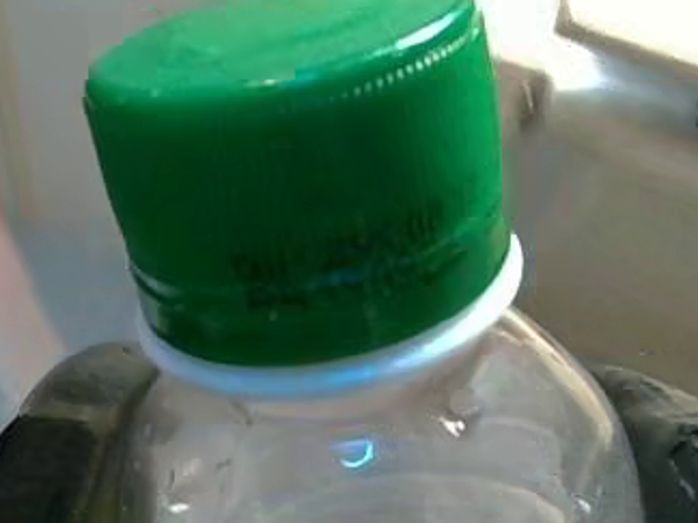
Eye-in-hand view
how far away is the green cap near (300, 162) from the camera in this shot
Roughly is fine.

Roughly 6 cm from the viewpoint.

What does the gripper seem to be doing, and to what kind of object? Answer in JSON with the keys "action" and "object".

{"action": "holding or grasping", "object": "bottle"}

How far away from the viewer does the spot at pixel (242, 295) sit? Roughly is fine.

6 cm or so.

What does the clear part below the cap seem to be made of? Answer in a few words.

Transparent plastic

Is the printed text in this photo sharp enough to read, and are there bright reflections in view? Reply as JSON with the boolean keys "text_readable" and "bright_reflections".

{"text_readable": false, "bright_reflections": true}

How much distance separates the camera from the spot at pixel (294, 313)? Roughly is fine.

Looks like 6 cm.

